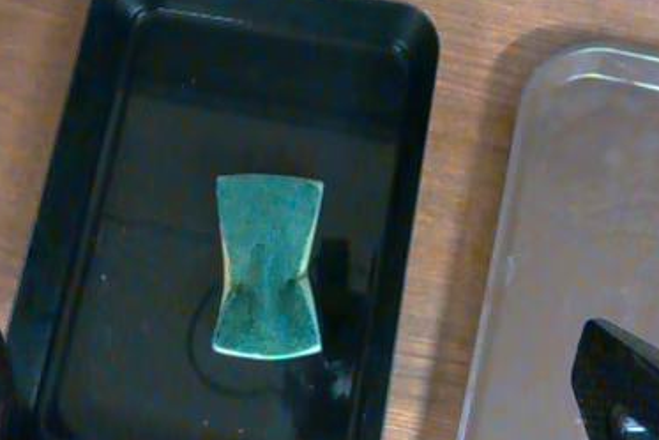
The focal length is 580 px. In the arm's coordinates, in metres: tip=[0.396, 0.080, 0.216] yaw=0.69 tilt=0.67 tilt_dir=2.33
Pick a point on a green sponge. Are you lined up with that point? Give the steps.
Green sponge: at (269, 204)
Where the gripper would land if lowered vertically: (316, 301)
Gap right in the picture ≈ -0.023 m
Gap up in the picture ≈ 0.049 m
Picture right, in the arm's axes = (cos(yaw), sin(yaw)) = (cos(0.69), sin(0.69)) = (0.771, 0.637)
Picture up, in the arm's axes = (-sin(yaw), cos(yaw)) = (-0.637, 0.771)
Move = gap right * picture right + gap up * picture up = -0.023 * (0.771, 0.637) + 0.049 * (-0.637, 0.771) = (-0.049, 0.023) m
New position = tip + move = (0.396, 0.080) + (-0.049, 0.023) = (0.347, 0.103) m
Distance to move = sqrt((-0.049)^2 + 0.023^2) = 0.054 m
Lined up (within 0.02 m)? 0.054 >= 0.02, so no
